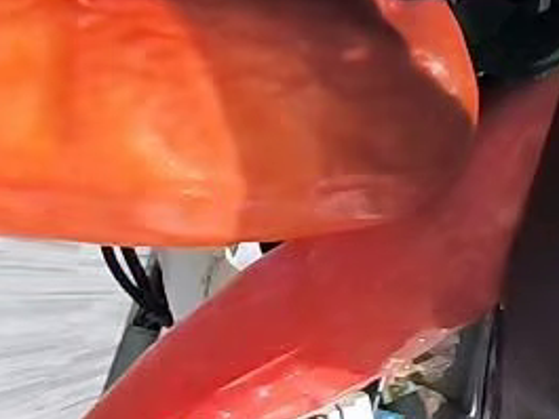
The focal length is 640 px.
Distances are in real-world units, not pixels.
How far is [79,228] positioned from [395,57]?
0.048 metres

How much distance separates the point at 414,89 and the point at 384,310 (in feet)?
0.127

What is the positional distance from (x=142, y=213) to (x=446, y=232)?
0.043 metres

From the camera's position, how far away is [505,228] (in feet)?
0.293

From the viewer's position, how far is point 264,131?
0.288 ft

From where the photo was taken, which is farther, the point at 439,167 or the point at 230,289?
the point at 230,289

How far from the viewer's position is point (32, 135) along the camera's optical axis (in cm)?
8.9

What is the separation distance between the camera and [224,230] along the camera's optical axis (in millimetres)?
95

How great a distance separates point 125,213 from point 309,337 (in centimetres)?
3.9

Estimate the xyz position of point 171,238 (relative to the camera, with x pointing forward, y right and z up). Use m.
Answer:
(0.096, -0.014, -0.004)

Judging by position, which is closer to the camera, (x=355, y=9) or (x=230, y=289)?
(x=355, y=9)

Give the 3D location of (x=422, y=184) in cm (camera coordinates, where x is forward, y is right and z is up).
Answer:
(9.0, 2.0, 0.3)

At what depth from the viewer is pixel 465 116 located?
0.088m

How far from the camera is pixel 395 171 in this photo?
8.8cm

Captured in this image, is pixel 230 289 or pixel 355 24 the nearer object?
pixel 355 24

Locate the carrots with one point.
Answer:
(102,121)

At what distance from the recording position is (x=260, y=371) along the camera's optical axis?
11.8 cm

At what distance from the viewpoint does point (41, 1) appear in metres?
0.091
